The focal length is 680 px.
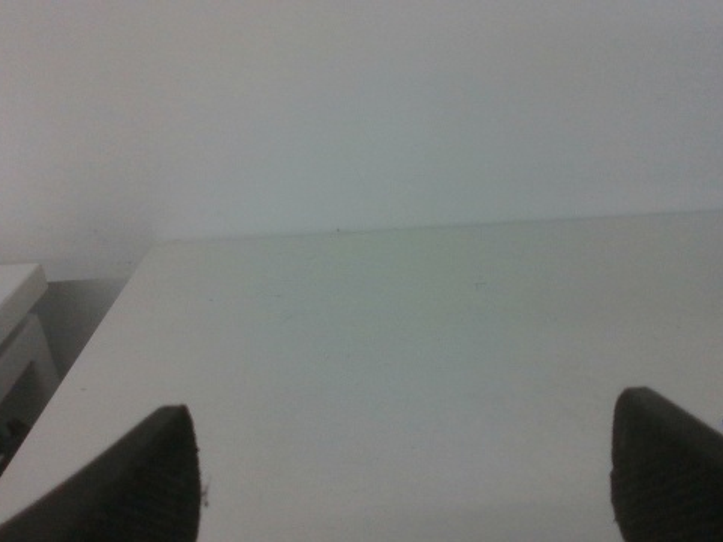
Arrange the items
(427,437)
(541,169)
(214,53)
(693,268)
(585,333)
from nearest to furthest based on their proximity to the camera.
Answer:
(427,437) → (585,333) → (693,268) → (214,53) → (541,169)

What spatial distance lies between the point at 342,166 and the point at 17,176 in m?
0.292

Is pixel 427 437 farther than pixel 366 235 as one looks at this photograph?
No

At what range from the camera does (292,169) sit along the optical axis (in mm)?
620

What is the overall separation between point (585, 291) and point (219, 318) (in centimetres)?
28.2

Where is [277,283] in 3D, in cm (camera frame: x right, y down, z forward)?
(-7.0, 1.1, 57.1)

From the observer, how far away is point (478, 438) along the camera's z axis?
15.00 inches

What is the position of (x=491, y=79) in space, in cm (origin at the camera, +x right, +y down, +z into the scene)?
(11.2, -16.5, 58.1)

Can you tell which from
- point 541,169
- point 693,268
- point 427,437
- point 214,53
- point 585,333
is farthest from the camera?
point 541,169

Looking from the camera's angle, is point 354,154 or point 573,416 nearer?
point 573,416

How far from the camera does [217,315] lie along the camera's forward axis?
0.530m

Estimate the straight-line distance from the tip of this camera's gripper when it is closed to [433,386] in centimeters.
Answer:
31.2

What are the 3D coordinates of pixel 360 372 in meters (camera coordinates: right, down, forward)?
(0.000, 0.066, 0.446)

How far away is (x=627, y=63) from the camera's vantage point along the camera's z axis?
22.60 inches

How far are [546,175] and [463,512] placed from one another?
37.0 centimetres

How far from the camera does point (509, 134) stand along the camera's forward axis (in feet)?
1.974

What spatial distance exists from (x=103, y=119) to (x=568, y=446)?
18.46 inches

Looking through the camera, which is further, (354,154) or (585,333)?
(354,154)

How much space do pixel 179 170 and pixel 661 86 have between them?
430mm

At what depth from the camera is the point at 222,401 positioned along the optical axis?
43.0cm

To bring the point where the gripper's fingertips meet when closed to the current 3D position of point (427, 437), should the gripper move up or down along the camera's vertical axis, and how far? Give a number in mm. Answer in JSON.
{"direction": "down", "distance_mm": 63}

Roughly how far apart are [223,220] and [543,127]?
303mm

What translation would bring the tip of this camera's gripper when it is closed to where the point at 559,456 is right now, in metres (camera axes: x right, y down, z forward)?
(0.098, 0.069, 0.244)

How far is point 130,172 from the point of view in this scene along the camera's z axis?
0.625 meters

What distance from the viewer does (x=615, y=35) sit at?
564 mm

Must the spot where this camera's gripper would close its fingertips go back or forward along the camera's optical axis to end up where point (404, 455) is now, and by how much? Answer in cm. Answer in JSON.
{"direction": "forward", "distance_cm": 25.4}

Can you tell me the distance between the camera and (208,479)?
0.369 m
